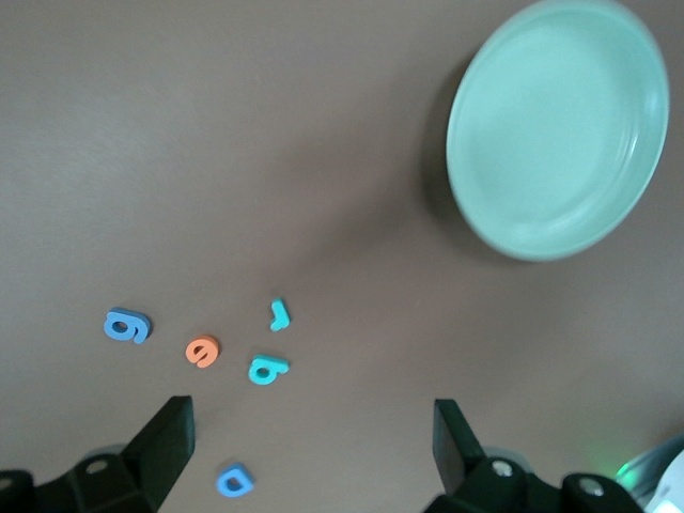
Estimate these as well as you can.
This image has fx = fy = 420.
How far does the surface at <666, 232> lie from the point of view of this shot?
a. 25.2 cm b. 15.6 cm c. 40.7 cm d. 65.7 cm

c. 40.7 cm

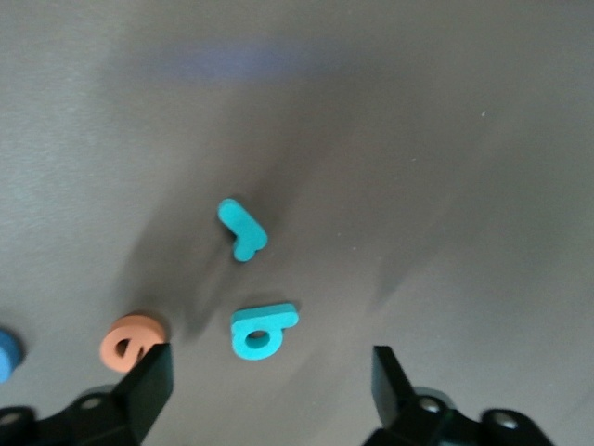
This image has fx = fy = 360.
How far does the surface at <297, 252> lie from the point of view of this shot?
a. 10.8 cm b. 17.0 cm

b. 17.0 cm

